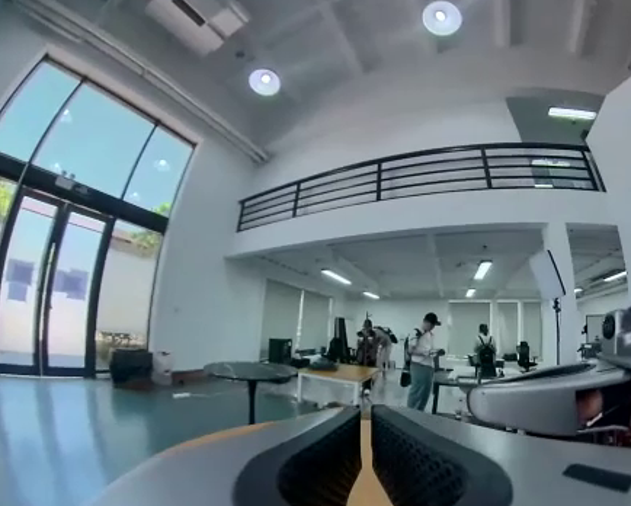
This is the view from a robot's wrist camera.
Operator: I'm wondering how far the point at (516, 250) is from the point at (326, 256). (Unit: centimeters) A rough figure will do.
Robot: 337 cm.
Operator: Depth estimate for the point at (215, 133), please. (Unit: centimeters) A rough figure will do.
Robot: 436 cm.
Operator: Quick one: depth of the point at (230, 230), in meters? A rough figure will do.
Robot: 4.49 m.
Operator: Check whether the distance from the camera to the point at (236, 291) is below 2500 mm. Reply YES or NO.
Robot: NO.
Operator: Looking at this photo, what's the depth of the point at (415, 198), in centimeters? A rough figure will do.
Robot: 249 cm.
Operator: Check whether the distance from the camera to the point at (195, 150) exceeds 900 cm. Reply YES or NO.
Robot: NO.
